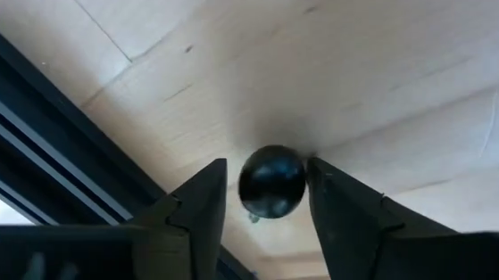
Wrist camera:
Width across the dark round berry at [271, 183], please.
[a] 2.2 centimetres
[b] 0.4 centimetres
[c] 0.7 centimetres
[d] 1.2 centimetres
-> a
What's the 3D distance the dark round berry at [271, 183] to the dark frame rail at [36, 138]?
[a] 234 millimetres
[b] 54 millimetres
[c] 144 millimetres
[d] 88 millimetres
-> d
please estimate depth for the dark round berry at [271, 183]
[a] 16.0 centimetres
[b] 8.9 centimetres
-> b
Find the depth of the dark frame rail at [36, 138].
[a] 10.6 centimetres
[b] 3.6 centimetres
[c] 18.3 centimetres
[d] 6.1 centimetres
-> a
